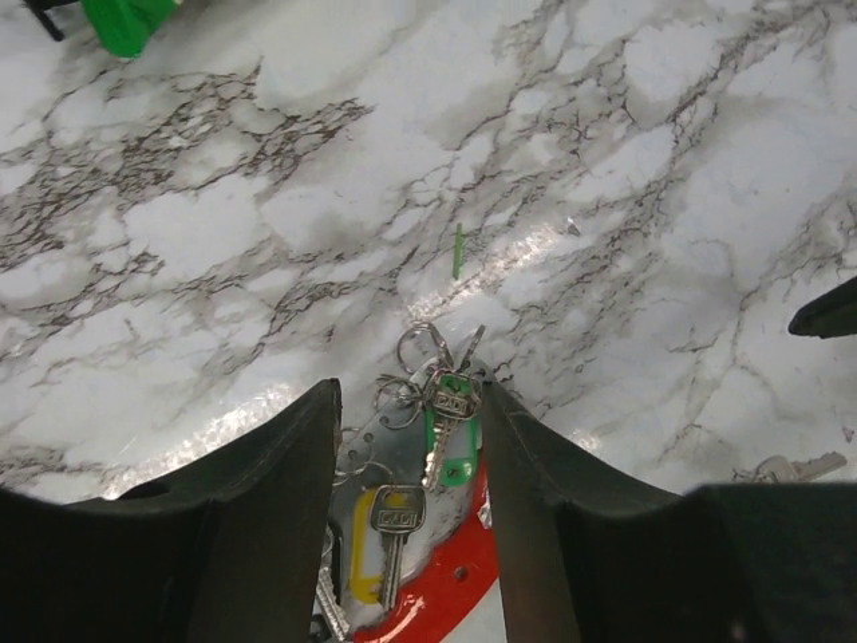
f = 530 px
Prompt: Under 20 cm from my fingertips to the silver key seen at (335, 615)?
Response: yes

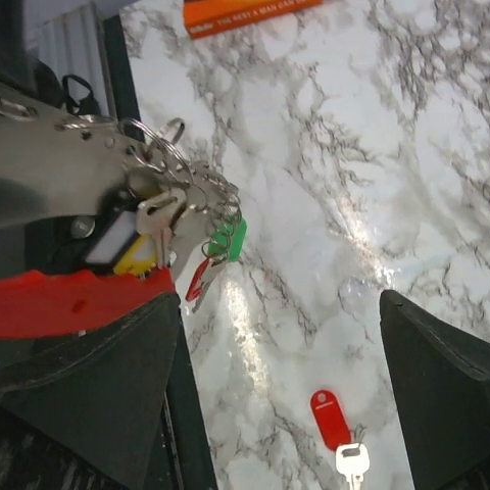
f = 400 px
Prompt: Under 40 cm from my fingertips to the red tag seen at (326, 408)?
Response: yes

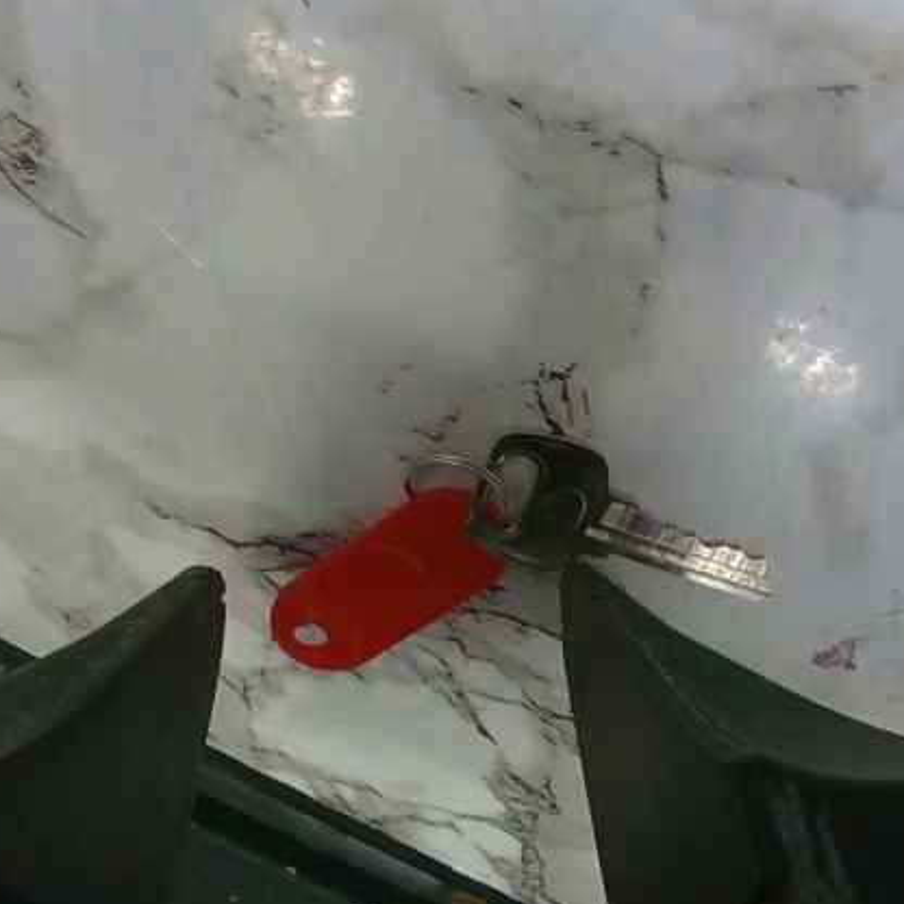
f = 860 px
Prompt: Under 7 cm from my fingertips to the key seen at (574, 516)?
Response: yes

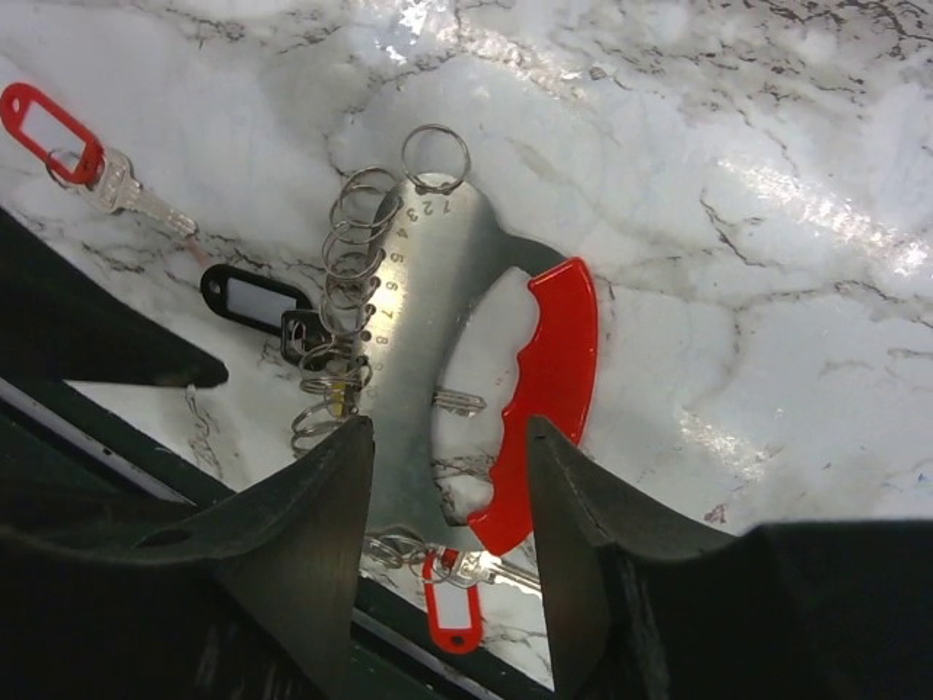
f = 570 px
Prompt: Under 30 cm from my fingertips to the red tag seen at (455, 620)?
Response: yes

